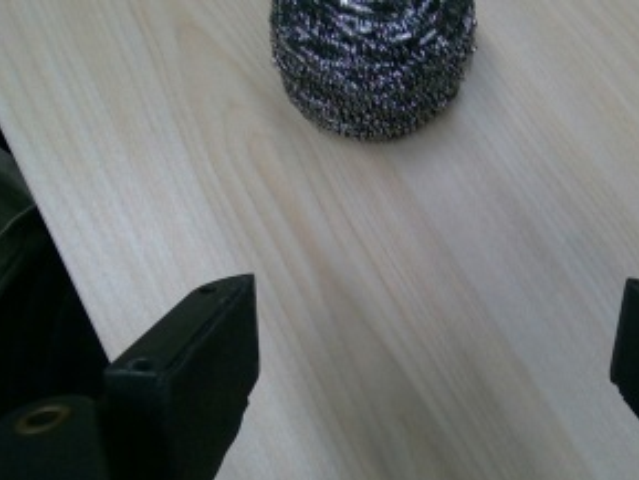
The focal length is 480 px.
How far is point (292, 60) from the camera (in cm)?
13.4
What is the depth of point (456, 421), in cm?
14.2
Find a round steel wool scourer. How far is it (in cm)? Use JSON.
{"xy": [370, 56], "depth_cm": 12.9}
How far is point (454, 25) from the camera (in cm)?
13.5
